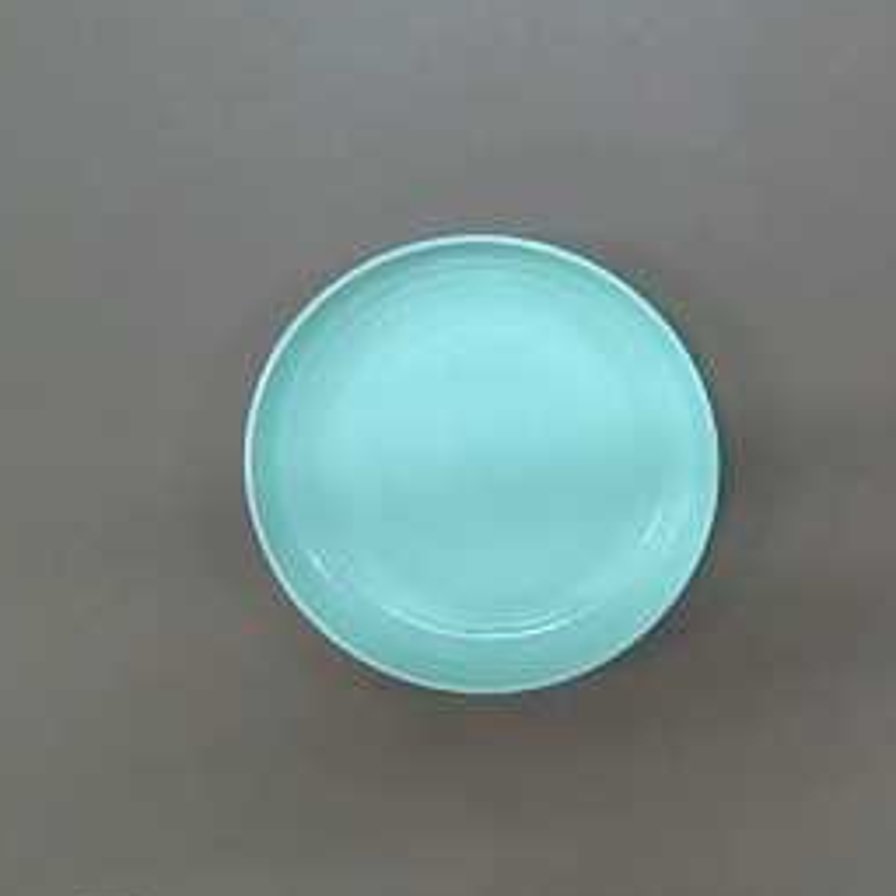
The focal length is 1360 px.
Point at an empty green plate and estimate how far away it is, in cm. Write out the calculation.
Location: (477, 463)
Opposite edges: (246, 465), (719, 465)
Size in the image = 719 - 246 = 473 px
Actual size ~ 19.8 cm
Distance = focal length * actual size / size in the image = 1360 * 19.8 / 473 = 56.9 cm
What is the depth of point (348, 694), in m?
0.614
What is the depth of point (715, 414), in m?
0.594
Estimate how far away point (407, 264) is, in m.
0.559
